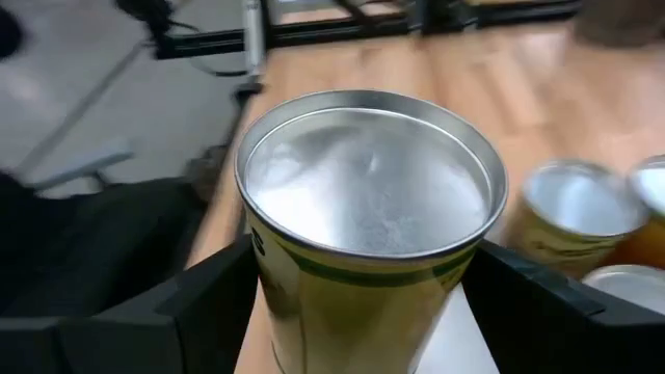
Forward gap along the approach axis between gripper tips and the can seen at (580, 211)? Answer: 10.4 cm
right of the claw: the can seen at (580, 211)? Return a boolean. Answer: true
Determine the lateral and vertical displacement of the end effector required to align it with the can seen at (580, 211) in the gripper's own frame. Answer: right: 15.2 cm, then down: 3.4 cm
